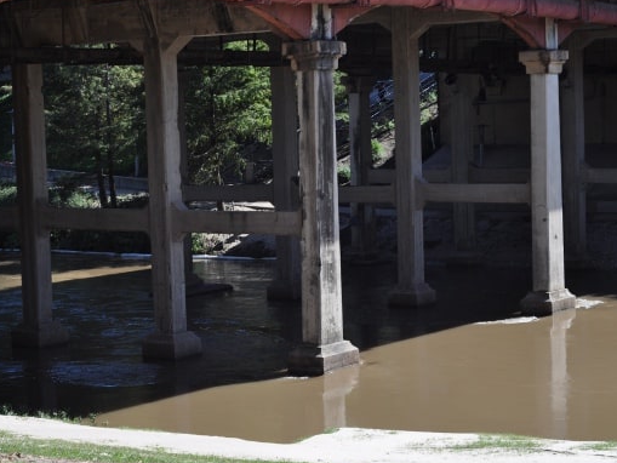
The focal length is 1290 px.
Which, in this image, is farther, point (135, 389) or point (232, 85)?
point (232, 85)

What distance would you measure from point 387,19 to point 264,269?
10.9 m

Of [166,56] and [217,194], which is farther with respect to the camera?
[217,194]

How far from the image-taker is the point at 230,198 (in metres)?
30.1

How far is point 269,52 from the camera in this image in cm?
2698

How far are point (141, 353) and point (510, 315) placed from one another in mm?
7492

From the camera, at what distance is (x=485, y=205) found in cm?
3766

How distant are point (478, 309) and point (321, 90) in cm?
823

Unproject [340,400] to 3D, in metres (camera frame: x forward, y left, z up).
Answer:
(18.17, -0.44, -2.38)

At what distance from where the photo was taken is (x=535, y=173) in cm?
2516

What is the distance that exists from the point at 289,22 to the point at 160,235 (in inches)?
180

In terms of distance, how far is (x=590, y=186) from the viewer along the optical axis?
3738cm

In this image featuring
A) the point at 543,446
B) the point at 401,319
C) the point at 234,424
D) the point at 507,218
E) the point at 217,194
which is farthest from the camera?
the point at 507,218

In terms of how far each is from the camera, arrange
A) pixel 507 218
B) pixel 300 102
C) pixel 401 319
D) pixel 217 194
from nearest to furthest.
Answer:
pixel 300 102, pixel 401 319, pixel 217 194, pixel 507 218

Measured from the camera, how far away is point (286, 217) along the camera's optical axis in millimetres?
20343

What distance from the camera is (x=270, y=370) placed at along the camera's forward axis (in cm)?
2070

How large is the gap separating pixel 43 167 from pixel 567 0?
10661mm

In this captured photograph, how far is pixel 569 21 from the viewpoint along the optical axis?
2608 cm

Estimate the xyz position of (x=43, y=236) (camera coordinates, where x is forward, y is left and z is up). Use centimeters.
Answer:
(2367, 487, -10)

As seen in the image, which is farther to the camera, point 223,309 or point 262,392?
point 223,309

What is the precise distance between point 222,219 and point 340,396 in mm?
4317

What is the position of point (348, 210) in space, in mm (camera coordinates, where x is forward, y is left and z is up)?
(39344, -1220, 647)

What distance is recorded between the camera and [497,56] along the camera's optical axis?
1364 inches
